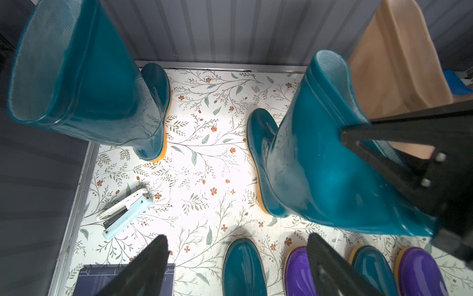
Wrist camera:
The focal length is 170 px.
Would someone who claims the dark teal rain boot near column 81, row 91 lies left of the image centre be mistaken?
No.
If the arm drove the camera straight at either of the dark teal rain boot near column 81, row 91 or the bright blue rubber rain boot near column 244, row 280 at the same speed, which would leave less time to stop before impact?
The dark teal rain boot.
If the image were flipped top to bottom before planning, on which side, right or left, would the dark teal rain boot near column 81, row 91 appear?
Left.
